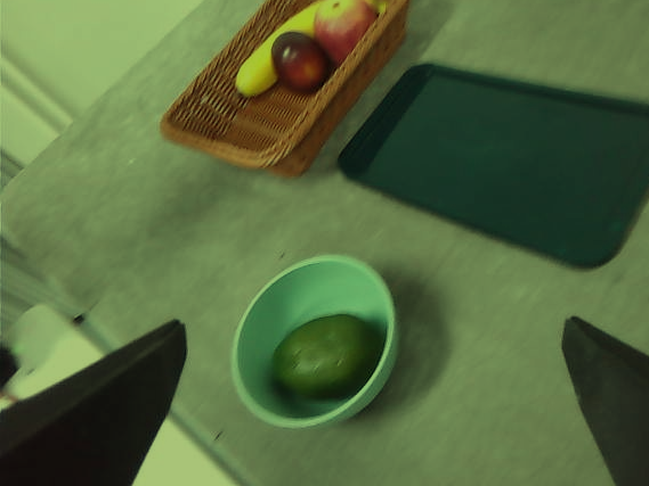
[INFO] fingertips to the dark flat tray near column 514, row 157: 349mm.
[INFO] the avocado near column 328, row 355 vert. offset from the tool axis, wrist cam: Down 146mm.
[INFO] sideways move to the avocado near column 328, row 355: Left 32mm.
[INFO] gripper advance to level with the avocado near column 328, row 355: 186mm.
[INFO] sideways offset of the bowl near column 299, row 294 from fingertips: Left 59mm.
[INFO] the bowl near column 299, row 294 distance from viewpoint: 401mm.
